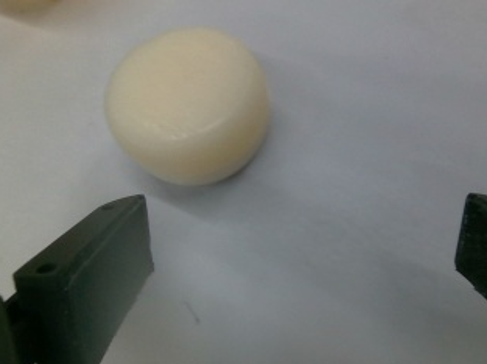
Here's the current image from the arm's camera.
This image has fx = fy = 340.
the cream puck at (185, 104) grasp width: 6cm.
